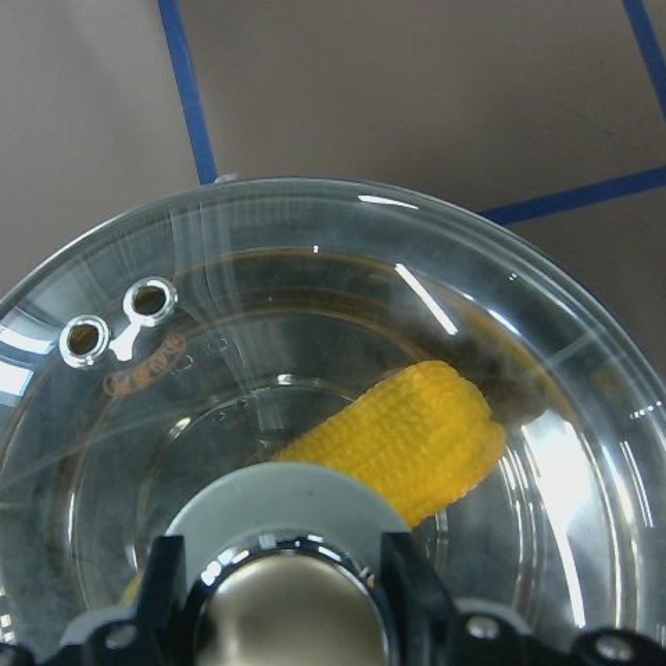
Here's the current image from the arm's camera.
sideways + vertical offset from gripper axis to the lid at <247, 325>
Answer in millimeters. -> 7 millimeters to the left and 53 millimeters up
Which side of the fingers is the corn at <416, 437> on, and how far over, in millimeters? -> 52 millimeters to the right
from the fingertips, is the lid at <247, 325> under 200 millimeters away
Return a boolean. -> True
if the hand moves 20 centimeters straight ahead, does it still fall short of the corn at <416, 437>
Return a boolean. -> False
